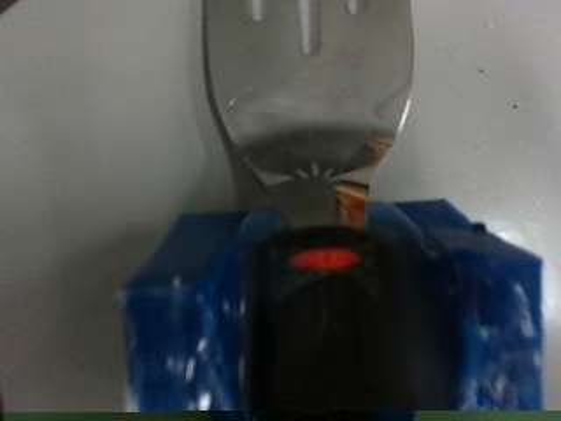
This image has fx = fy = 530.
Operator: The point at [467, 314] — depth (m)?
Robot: 0.062
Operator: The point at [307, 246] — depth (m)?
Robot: 0.075
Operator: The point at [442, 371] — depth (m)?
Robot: 0.064
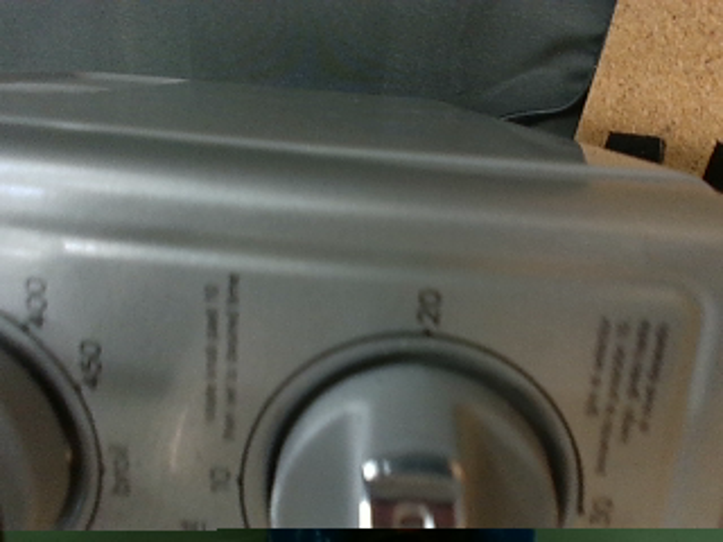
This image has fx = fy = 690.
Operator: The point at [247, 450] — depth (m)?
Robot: 0.087
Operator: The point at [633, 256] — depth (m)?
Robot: 0.081
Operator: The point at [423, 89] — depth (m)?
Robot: 0.351
